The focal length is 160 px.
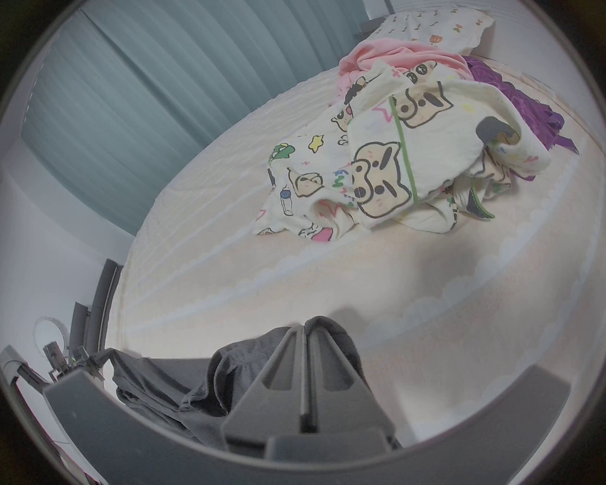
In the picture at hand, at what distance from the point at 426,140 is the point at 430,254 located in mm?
77

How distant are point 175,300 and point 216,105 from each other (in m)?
1.392

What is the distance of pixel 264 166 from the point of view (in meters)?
0.275

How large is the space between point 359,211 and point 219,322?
17.8 centimetres

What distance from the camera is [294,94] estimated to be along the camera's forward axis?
0.548 m

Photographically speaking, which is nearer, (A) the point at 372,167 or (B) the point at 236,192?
(A) the point at 372,167

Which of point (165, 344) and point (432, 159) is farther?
point (165, 344)

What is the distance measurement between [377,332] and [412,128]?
132 mm

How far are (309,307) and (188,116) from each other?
5.181 feet

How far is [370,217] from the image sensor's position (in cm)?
10.6

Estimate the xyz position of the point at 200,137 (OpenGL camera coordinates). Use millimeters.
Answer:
(-850, 870, -1075)

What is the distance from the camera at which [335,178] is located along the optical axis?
121 mm

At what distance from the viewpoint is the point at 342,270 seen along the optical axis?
0.126 metres

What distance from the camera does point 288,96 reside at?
0.577 meters

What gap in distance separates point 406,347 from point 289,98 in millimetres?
805

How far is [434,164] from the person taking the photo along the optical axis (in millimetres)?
72

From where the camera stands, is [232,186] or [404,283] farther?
[232,186]

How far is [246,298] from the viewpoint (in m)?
0.156

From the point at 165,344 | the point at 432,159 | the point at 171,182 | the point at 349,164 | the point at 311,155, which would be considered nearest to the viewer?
the point at 432,159

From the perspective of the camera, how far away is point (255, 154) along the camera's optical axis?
0.332 m

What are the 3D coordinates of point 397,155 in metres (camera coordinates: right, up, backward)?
(0.059, 0.054, -0.085)

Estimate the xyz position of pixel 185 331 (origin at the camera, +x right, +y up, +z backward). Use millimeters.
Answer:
(-162, -121, -177)

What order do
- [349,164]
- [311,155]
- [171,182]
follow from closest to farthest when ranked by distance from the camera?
1. [349,164]
2. [311,155]
3. [171,182]
